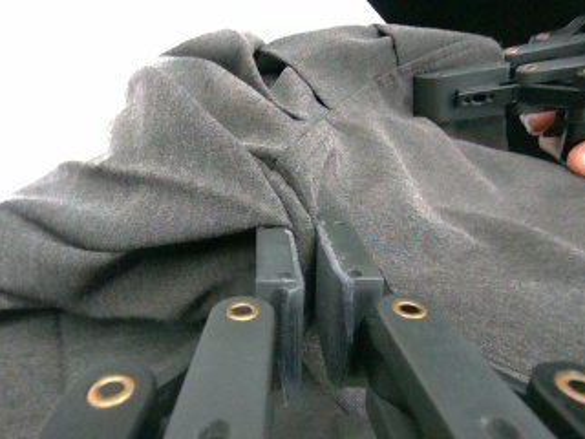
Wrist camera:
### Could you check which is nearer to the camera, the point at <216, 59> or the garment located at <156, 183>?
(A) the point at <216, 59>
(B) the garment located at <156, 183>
B

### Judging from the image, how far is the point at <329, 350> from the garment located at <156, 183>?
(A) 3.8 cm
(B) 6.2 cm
B

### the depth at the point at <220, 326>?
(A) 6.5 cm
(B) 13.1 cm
A

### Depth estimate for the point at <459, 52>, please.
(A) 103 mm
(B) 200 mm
B

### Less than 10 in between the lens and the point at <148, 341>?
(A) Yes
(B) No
A

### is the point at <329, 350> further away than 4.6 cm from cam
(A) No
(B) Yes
B

